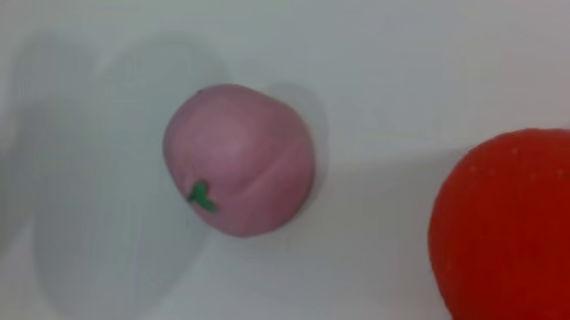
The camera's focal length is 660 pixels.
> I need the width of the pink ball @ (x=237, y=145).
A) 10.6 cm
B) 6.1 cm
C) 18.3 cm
B) 6.1 cm
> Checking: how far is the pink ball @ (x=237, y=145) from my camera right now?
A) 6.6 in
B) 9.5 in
B) 9.5 in
